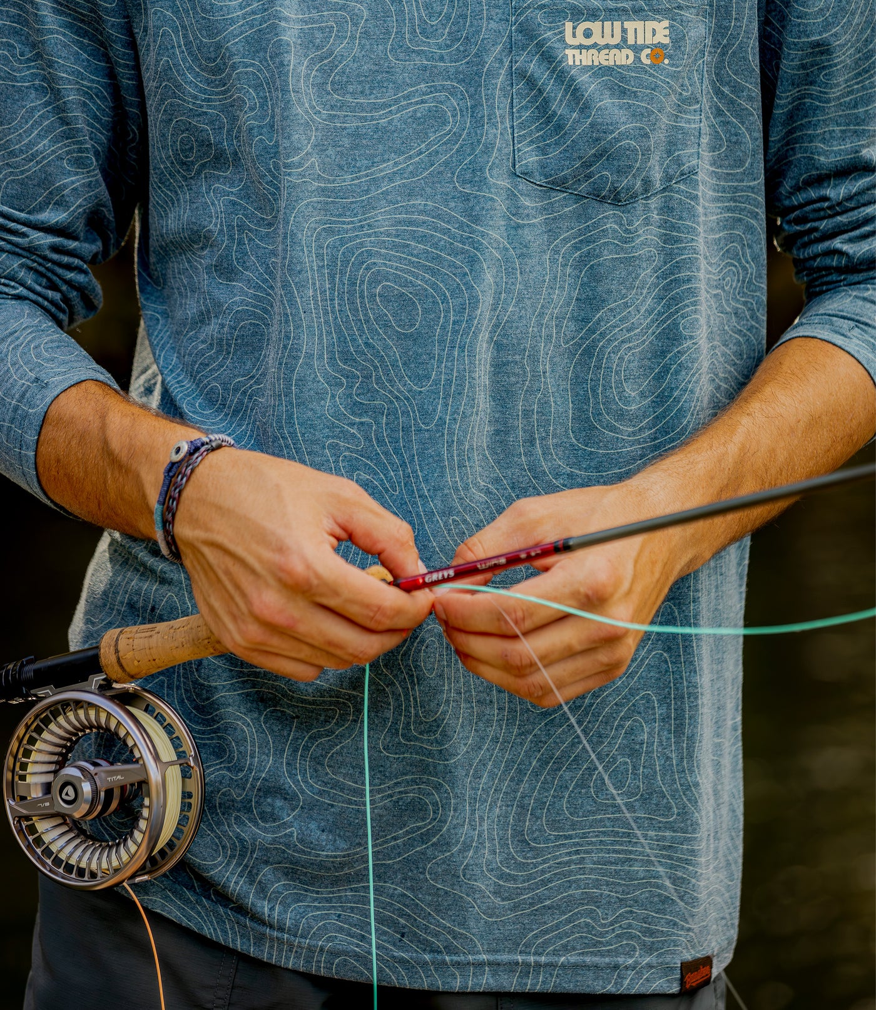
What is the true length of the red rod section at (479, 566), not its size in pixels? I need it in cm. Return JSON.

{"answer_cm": 8.4}

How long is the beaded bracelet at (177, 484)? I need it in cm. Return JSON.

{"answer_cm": 6.5}

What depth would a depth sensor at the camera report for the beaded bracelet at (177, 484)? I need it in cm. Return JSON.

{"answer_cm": 83.6}

